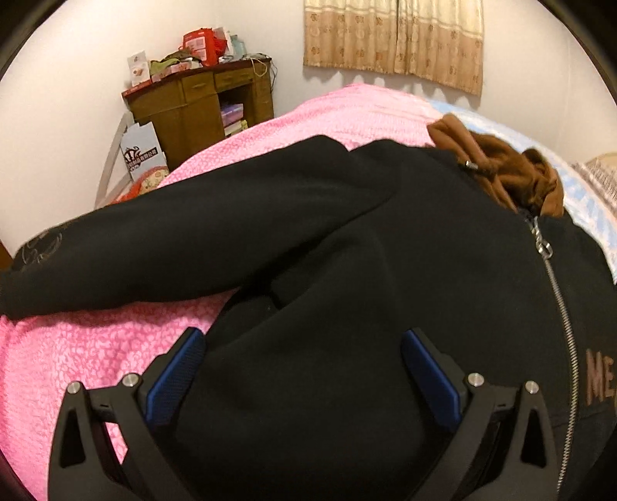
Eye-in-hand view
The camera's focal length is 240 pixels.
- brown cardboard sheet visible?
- nope
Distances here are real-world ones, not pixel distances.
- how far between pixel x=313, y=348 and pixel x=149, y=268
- ~97 mm
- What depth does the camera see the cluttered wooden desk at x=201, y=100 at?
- About 1015 mm.
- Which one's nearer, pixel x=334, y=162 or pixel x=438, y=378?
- That would be pixel x=438, y=378.
